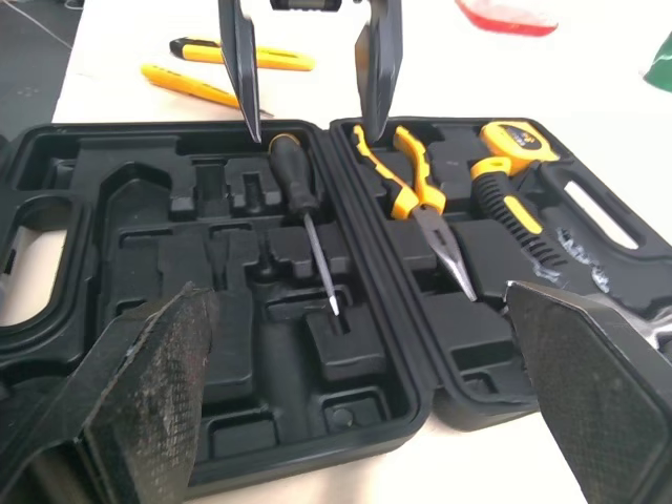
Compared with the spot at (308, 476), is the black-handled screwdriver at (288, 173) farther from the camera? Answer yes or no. Yes
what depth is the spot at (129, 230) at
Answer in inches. Estimated at 9.3in.
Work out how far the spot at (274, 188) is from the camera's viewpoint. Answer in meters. That's 0.258m.
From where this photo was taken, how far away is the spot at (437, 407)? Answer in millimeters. I'd say 178mm.
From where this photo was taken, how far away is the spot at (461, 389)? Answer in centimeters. Close to 17.0cm.
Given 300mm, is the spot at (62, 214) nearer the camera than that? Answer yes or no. Yes
